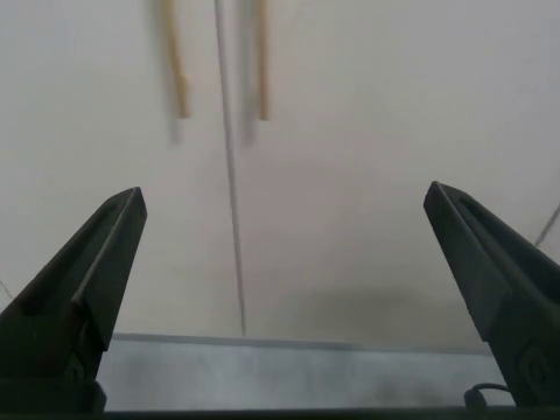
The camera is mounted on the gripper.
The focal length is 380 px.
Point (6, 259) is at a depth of 56 cm.
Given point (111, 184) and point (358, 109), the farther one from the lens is point (111, 184).
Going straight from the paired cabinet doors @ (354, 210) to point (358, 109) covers 14 cm.
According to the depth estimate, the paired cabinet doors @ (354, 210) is 50 cm from the camera.
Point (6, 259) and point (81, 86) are 35 cm apart.
